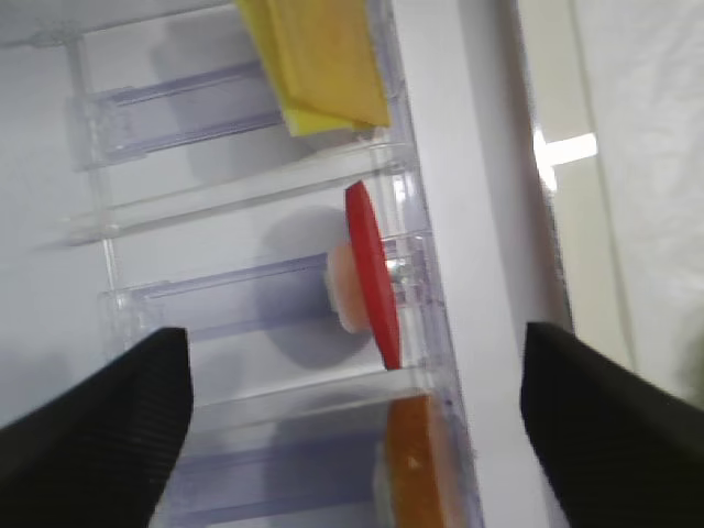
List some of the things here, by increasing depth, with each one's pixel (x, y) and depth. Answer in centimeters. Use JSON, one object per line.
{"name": "red disc", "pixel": [370, 256], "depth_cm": 20.6}
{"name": "yellow block", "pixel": [318, 56], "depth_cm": 21.6}
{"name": "clear plastic organizer", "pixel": [168, 185], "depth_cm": 29.8}

